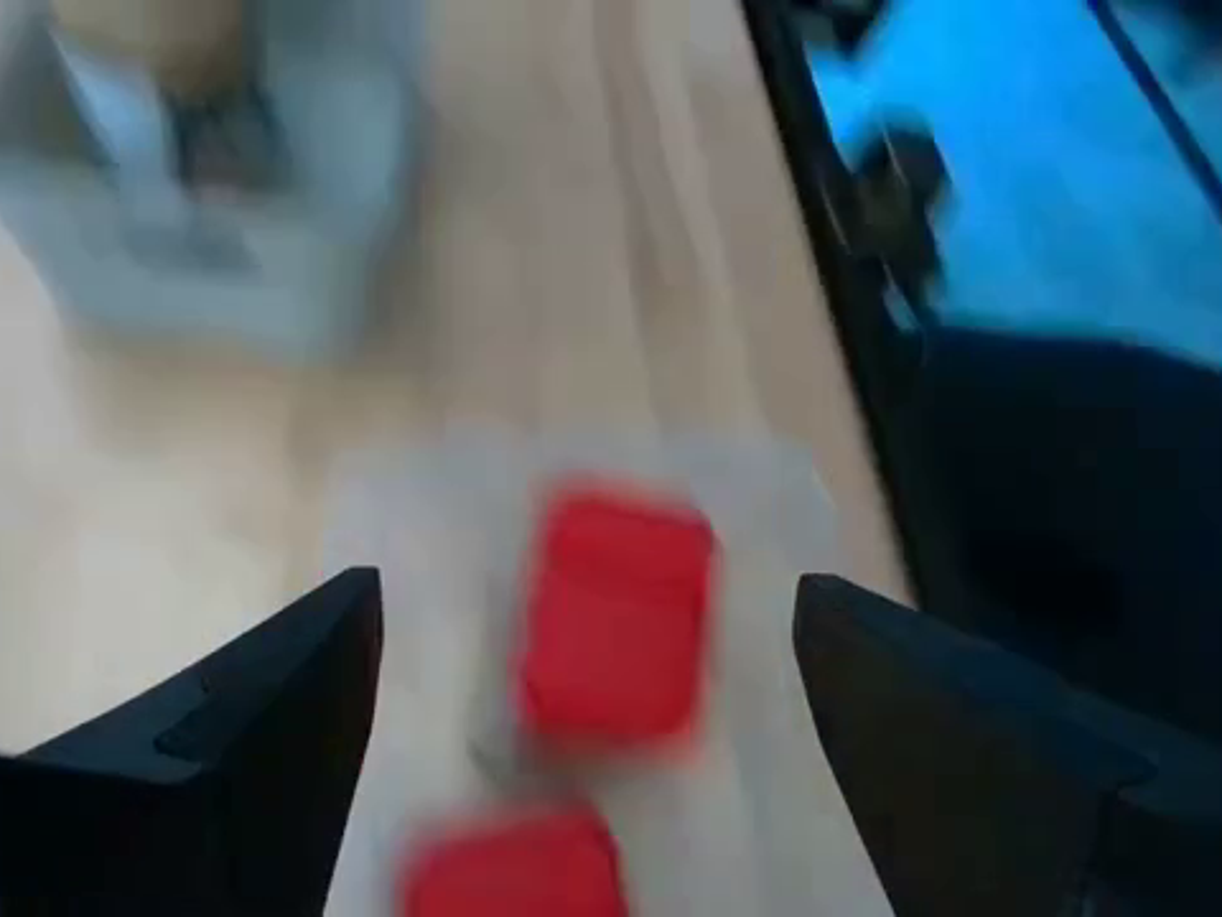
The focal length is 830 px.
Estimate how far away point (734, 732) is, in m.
0.28
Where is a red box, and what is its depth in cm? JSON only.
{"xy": [528, 864], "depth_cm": 17.2}
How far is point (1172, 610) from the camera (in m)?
0.33
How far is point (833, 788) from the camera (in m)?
0.28
